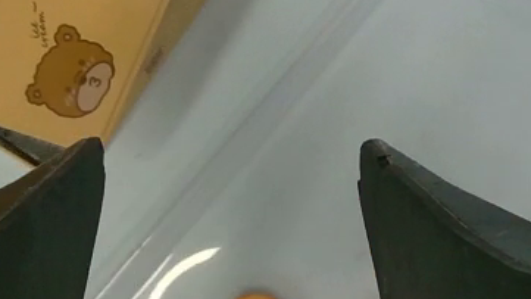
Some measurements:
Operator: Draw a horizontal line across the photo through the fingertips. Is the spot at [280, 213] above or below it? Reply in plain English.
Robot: In the photo, the spot at [280, 213] is below the fingertips.
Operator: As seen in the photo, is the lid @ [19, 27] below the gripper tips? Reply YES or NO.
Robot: NO.
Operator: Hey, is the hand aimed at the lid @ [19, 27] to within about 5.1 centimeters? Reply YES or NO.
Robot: NO.
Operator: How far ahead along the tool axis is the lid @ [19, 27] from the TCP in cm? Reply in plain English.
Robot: Depth-wise, along the approach, the lid @ [19, 27] lies in front of the fingers by 9.9 centimeters.
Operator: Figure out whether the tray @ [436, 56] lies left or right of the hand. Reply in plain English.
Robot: To grasp the tray @ [436, 56], the jaws have to slide right.
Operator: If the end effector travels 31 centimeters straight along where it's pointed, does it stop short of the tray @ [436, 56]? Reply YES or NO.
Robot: NO.
